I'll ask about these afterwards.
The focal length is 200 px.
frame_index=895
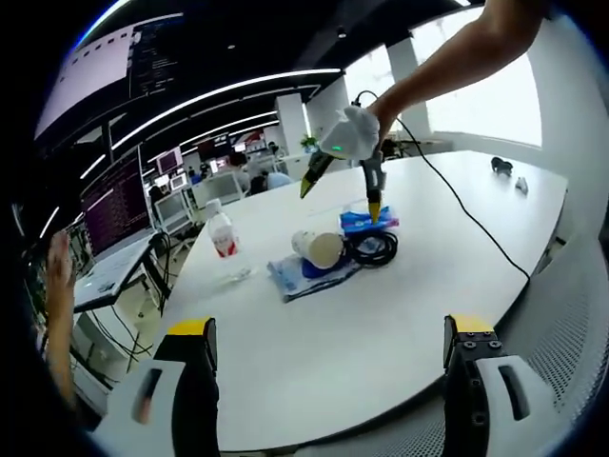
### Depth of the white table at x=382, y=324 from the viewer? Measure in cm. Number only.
25.2

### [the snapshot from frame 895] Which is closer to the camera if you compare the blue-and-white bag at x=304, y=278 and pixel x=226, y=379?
pixel x=226, y=379

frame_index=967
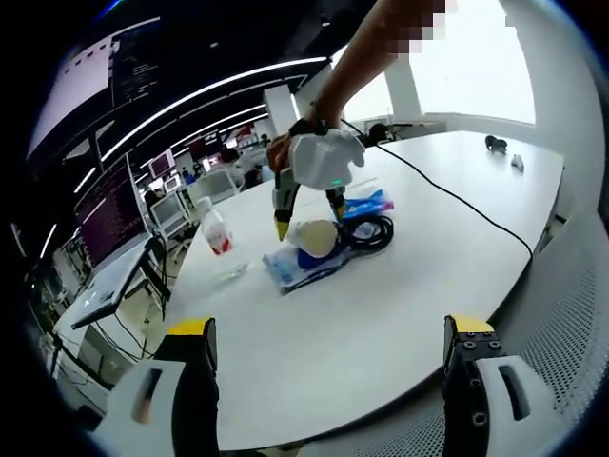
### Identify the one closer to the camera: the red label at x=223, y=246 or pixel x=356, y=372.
pixel x=356, y=372

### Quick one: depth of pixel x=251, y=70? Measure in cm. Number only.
286.0

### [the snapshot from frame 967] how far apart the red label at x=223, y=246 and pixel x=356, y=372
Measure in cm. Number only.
32.3

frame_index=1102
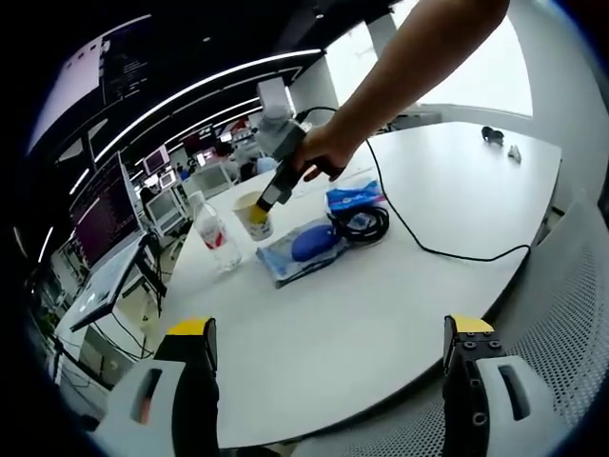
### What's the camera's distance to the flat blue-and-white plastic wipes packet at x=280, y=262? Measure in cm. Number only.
36.5

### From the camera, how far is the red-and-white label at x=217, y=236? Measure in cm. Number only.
35.4

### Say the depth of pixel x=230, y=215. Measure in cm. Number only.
68.3

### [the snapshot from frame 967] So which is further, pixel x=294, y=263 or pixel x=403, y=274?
pixel x=294, y=263

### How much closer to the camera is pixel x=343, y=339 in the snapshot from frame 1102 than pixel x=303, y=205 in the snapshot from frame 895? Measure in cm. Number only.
54.8

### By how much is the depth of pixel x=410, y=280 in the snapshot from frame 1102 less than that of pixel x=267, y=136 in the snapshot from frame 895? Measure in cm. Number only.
530.9

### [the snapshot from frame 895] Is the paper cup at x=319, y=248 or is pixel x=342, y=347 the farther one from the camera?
paper cup at x=319, y=248

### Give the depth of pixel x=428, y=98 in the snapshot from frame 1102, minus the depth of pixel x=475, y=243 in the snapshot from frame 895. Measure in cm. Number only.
174.0

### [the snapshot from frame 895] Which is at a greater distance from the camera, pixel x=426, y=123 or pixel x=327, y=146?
pixel x=426, y=123

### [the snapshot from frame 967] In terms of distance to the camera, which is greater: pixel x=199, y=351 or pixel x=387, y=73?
pixel x=387, y=73

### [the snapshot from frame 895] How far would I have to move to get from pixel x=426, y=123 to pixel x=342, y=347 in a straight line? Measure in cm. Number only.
321.4

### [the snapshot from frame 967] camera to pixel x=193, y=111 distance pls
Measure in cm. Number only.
371.7

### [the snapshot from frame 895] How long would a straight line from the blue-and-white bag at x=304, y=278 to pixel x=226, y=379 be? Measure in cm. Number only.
22.6

